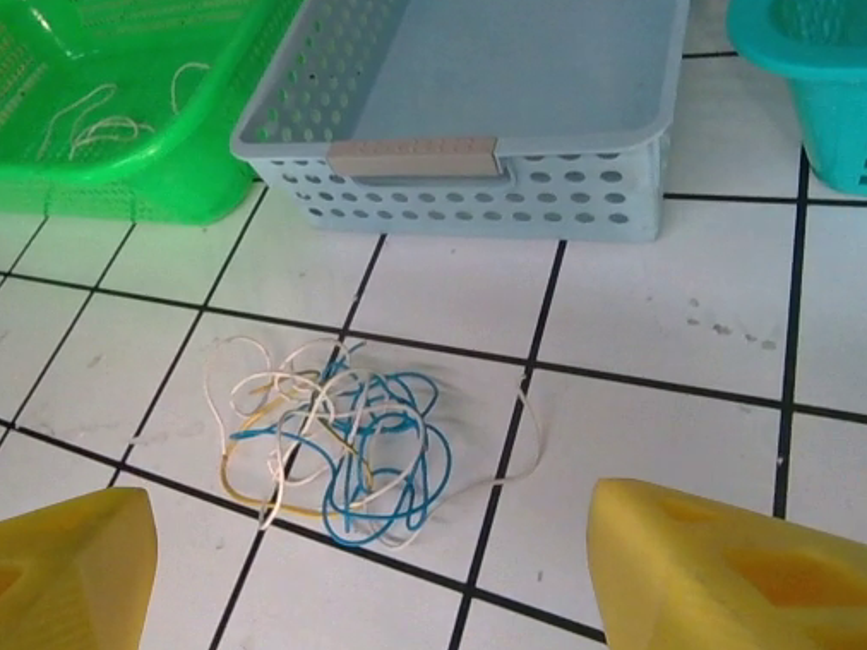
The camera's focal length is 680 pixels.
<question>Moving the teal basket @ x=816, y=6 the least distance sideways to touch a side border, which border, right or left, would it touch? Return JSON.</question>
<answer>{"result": "right"}</answer>
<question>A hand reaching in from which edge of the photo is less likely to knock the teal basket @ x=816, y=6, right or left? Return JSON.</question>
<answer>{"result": "left"}</answer>
